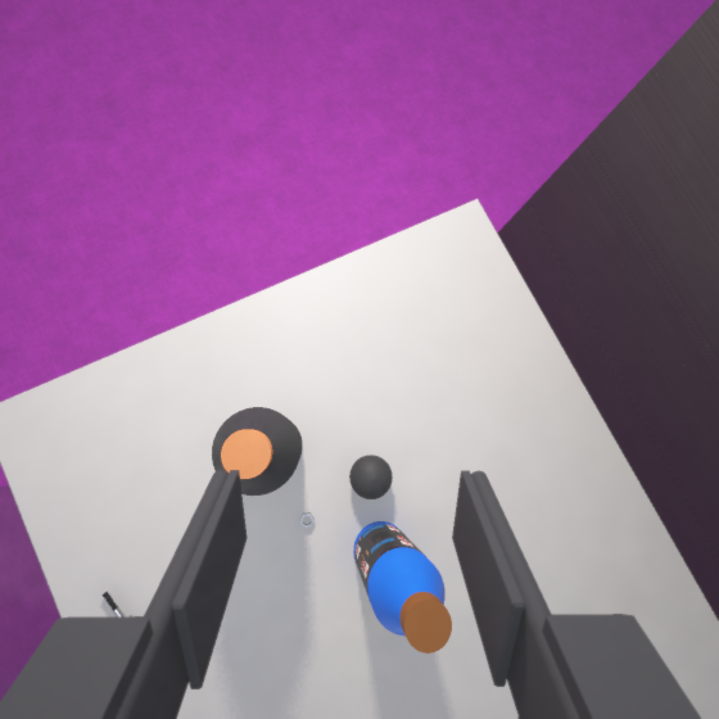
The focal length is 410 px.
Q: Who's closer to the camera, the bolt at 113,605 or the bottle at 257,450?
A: The bottle.
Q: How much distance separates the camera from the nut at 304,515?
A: About 0.407 meters.
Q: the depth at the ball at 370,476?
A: About 0.387 meters.
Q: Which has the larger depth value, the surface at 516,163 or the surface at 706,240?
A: The surface at 516,163.
